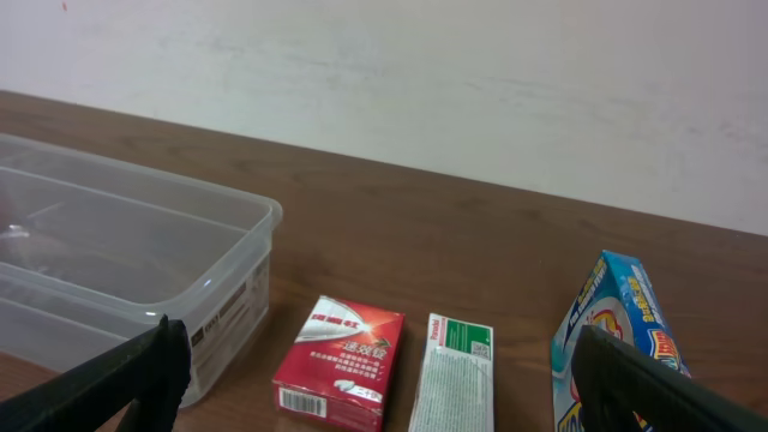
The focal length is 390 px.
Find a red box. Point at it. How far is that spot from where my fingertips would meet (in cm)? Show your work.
Where the fingertips would meet: pixel (379, 357), depth ~ 9.5 cm
Red box: pixel (334, 372), depth ~ 24.8 cm
Ahead = object depth - fingertip depth = 24.8 - 9.5 = 15.3 cm
Right of the fingertips ~ -2.9 cm
Down from the fingertips ~ 6.6 cm
Total distance = sqrt(ahead**2 + right**2 + down**2) = sqrt(15.3**2 + (-2.9)**2 + 6.6**2) = 16.9 cm
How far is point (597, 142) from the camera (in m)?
0.544
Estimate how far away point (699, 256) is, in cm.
48.7
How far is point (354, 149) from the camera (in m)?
0.625
